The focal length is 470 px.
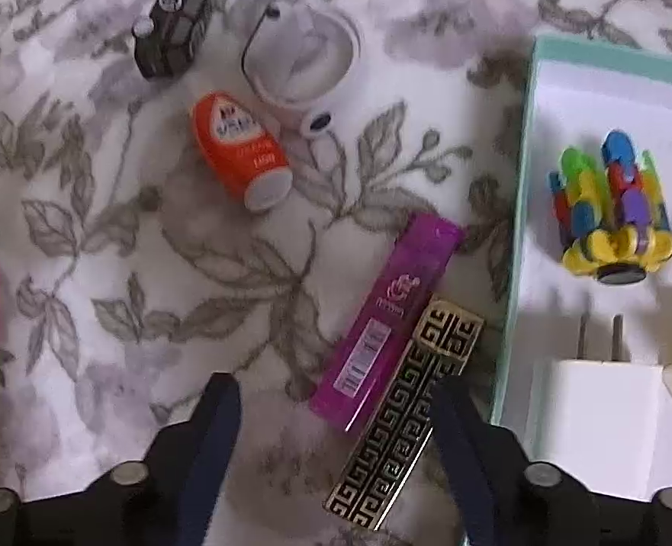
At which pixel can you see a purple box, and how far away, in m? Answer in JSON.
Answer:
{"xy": [384, 325], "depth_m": 0.155}

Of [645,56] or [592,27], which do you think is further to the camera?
[592,27]

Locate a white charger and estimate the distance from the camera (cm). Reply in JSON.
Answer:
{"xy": [593, 422], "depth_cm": 11.6}

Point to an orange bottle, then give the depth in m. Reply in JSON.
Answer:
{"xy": [242, 158], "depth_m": 0.167}

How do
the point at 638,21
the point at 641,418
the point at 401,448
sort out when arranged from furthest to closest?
1. the point at 638,21
2. the point at 401,448
3. the point at 641,418

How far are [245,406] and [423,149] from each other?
0.120 m

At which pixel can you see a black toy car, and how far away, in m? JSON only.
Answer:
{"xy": [172, 27], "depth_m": 0.188}

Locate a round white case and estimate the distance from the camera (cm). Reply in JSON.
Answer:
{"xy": [303, 59], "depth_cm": 19.5}

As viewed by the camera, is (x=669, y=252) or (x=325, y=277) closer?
(x=669, y=252)

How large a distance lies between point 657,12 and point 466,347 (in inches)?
7.44

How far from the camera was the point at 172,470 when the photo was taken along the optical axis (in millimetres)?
79

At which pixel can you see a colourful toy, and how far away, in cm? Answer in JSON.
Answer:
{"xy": [615, 207], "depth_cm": 12.1}

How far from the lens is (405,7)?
0.190 metres

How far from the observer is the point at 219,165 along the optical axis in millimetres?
171

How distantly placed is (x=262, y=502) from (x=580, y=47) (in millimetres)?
206

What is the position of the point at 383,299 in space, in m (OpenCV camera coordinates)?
(0.016, 0.009, 0.157)

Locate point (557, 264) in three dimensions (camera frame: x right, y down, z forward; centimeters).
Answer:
(7.8, -0.3, 15.3)

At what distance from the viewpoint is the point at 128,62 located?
22.3cm

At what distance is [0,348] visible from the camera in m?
0.204

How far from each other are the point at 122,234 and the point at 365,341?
0.402 feet

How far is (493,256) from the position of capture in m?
0.162

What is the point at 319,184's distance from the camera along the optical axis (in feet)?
0.596

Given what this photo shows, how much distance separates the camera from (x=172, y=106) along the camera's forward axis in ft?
0.680
